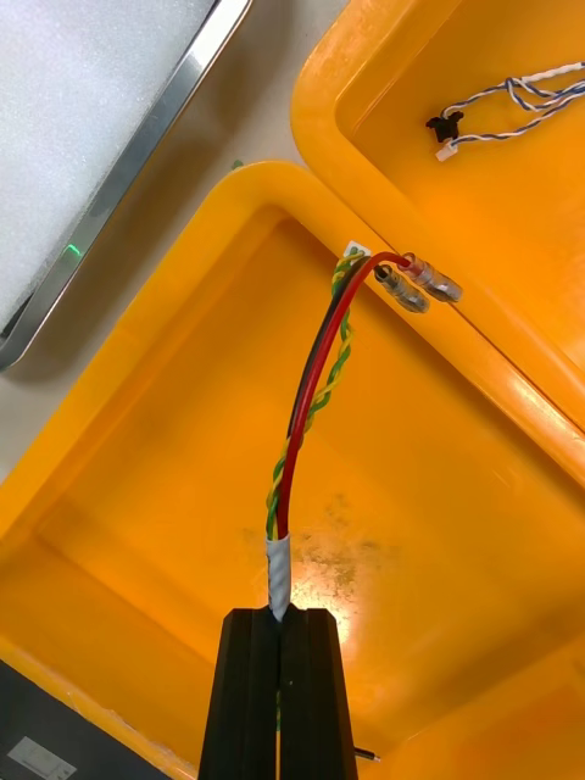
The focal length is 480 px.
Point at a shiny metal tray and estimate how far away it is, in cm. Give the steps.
Pixel: (148, 138)
Endpoints: (108, 174), (129, 188)
Span in pixels = sqrt((129 - 108)^2 + (188 - 174)^2) = 25 px
Actual span: about 1.1 cm
Distance from the camera = focal length * actual span / span in pixels = 480 * 1.1 / 25 = 21.1 cm
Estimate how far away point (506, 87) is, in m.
0.201
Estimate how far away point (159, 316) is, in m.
0.189
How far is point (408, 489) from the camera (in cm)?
27.2
